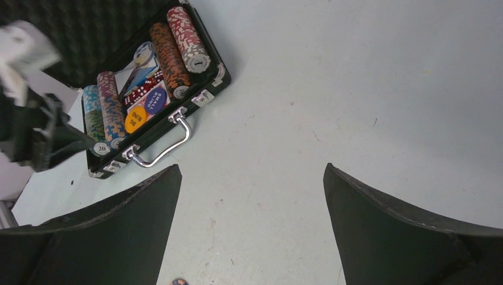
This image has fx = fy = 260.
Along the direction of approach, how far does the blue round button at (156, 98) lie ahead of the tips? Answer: 0.240 metres
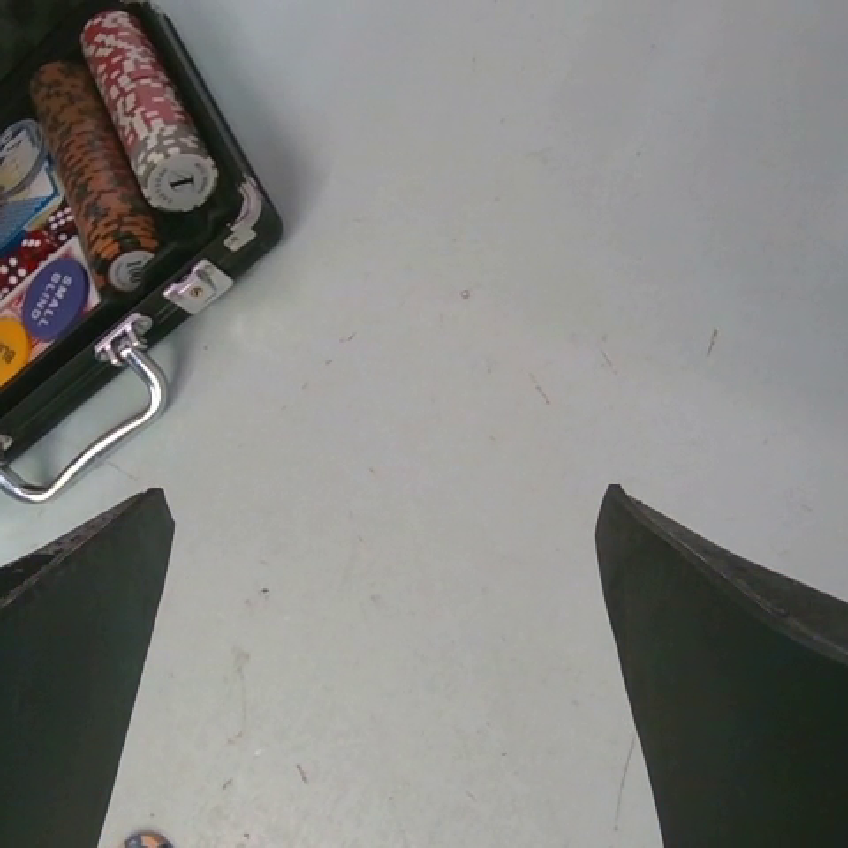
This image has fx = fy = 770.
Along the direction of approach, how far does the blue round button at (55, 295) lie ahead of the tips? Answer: 0.233 metres
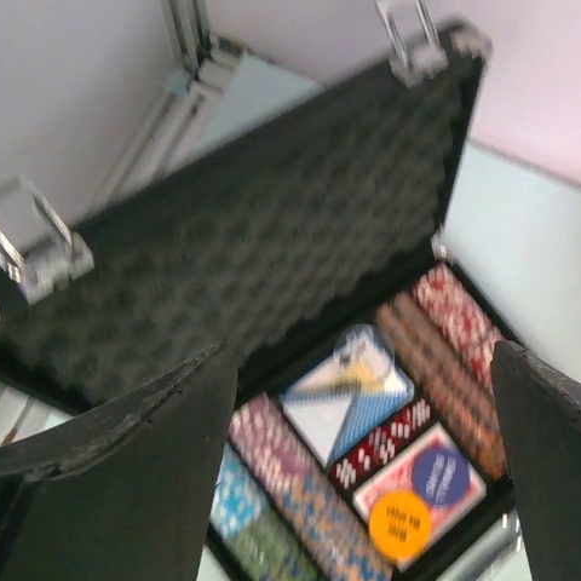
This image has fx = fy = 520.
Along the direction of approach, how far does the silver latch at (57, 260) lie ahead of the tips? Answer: 0.058 metres
